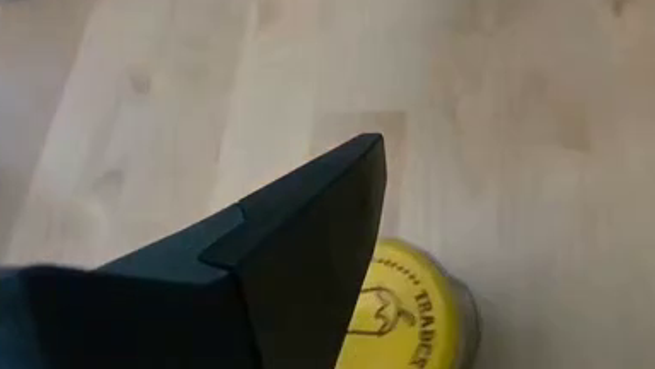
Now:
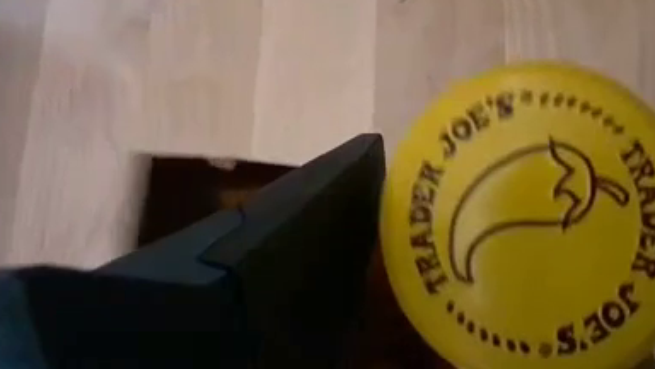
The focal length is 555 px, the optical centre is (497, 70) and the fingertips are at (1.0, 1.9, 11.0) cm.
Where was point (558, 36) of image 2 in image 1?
[440, 199]
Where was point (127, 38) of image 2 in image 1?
[103, 185]
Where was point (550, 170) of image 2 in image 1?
[374, 303]
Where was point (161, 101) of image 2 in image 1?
[124, 237]
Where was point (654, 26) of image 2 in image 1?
[508, 195]
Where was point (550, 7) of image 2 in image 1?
[437, 181]
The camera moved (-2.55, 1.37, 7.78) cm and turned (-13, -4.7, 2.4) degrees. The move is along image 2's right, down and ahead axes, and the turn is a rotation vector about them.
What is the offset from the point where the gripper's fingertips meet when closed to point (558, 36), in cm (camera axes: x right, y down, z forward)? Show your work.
Same point in image 1: (440, 199)
Lens distortion: small
Corrected for the turn = (440, 199) rotated by (13, 4.7, -2.4) degrees = (489, 72)
Parallax in x = 489 - 558 = -69 px
Pixels from centre = 489 - 497 = -8 px
Depth = (focal length × move right - pixels from centre × move ahead) / parallax = (555 × (-2.55) - (-8) × 7.78) / (-69) = (-1415.25 - (-62.24)) / (-69) = -1353.01 / (-69) = 19.6 cm
Right of the camera = (x - centre x) × depth / focal length = (558 - 497) × 19.6 / 555 = 2.2 cm
Down from the camera = (y - centre y) × depth / focal length = (36 - 70) × 19.6 / 555 = -1.2 cm
Offset = (right, down, depth) - fingertips = (2.2, -1.2, 19.6) - (1.0, 1.9, 11.0) = (1.2, -3.1, 8.6) cm
Between the fingers? no
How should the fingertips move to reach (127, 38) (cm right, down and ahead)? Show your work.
Same point in image 1: (103, 185)
Lens distortion: small
Corrected for the turn = (103, 185) rotated by (13, 4.7, -2.4) degrees = (178, 69)
Parallax in x = 178 - 127 = 51 px
Pixels from centre = 178 - 497 = -319 px
Depth = (focal length × move right - pixels from centre × move ahead) / parallax = (555 × (-2.55) - (-319) × 7.78) / 51 = (-1415.25 - (-2481.82)) / 51 = 1066.57 / 51 = 20.9 cm
Right of the camera ≈ -14.2 cm
Down from the camera ≈ -1.2 cm
Offset = (right, down, depth) - fingertips = (-14.2, -1.2, 20.9) - (1.0, 1.9, 11.0) = (-15.2, -3.1, 9.9) cm
Between the fingers? no
